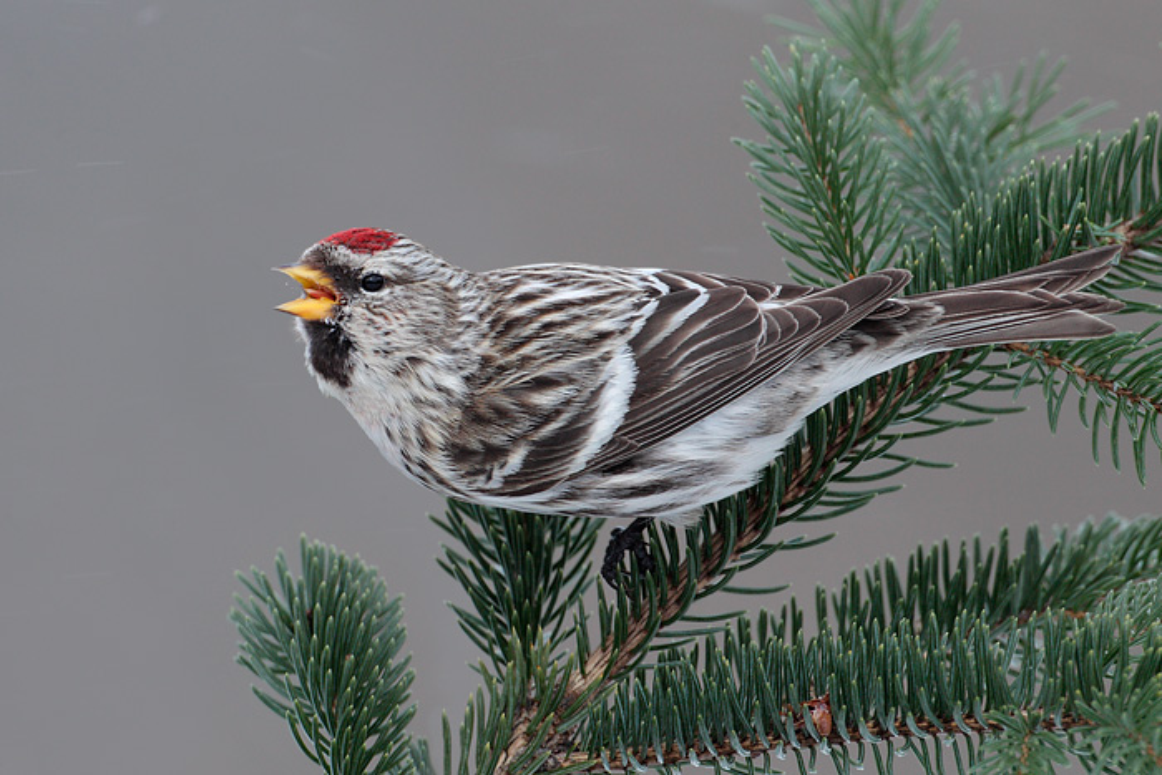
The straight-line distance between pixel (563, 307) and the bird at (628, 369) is 14 millimeters.
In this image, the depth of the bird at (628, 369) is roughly 249 millimeters.
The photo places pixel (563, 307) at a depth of 254 millimeters.
